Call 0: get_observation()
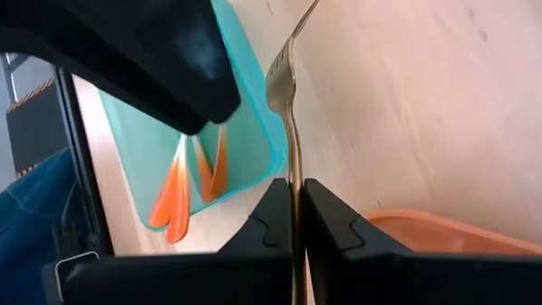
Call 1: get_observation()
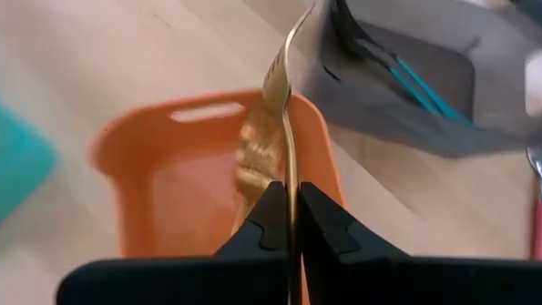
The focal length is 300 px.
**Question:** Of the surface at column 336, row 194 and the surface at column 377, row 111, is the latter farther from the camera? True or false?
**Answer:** true

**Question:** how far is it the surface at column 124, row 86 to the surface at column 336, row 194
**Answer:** around 21 centimeters

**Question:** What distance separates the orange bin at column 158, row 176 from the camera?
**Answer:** around 24 centimeters

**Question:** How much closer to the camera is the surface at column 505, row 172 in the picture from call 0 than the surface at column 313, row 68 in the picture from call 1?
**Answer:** 10 centimeters

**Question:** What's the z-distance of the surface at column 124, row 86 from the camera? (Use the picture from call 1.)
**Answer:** around 27 centimeters

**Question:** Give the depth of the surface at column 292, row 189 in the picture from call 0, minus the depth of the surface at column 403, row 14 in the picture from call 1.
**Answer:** -20 centimeters

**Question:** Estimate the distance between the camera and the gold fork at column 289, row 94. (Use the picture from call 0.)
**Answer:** around 11 centimeters

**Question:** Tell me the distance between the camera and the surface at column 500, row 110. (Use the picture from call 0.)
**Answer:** around 19 centimeters

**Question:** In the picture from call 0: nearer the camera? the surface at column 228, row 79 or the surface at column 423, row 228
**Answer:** the surface at column 228, row 79

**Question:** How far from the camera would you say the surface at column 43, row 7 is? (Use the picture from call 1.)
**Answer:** around 27 centimeters

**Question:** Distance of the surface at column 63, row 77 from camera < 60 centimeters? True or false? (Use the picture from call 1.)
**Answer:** true

